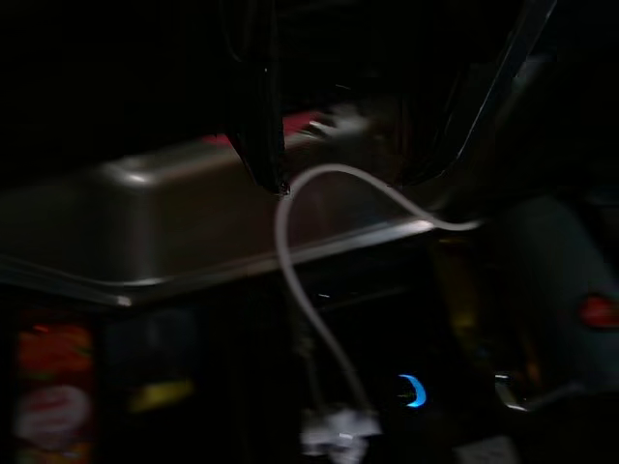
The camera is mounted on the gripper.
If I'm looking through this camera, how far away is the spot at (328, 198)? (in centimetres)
about 59.8 cm

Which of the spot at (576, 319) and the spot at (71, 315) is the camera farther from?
the spot at (71, 315)

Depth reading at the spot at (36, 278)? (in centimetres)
about 42.6 cm

